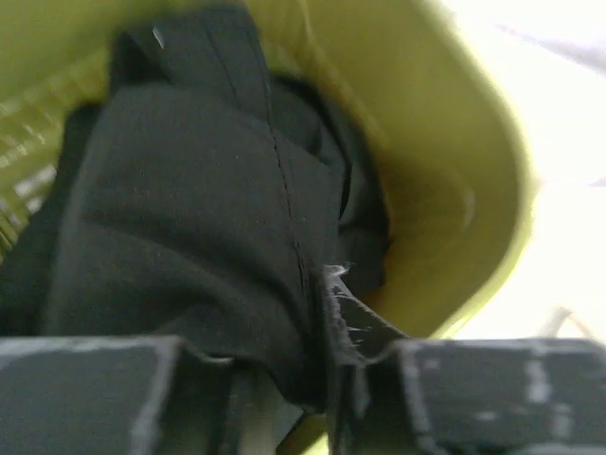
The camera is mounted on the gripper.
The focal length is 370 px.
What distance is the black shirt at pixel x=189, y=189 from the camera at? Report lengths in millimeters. 133
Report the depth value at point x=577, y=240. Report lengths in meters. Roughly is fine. 0.35
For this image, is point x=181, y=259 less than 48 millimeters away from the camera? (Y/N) N
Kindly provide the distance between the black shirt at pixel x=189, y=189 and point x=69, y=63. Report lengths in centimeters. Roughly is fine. 16
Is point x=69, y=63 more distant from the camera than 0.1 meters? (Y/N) Y
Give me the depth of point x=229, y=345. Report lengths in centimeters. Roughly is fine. 7
